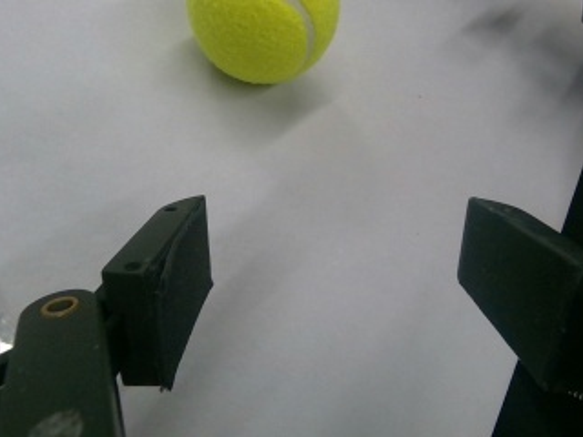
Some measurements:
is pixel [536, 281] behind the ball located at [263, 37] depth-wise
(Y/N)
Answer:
N
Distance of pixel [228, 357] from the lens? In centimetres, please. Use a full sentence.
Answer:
Relative to the camera, pixel [228, 357] sits at a depth of 13.6 cm.
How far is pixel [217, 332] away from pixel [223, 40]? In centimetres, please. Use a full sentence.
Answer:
A string stretched from pixel [217, 332] to pixel [223, 40] would measure 11.2 cm.
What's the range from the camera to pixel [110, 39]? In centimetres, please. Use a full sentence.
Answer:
The z-distance from the camera to pixel [110, 39] is 18.1 cm.
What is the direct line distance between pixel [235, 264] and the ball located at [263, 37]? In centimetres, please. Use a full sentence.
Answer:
The segment joining pixel [235, 264] and the ball located at [263, 37] has a length of 8.8 cm.
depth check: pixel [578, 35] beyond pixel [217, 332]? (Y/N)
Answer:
Y
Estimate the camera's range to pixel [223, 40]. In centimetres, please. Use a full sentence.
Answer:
The z-distance from the camera to pixel [223, 40] is 15.7 cm.
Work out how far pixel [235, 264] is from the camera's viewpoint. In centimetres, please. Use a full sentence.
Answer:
The camera is separated from pixel [235, 264] by 15.2 cm.
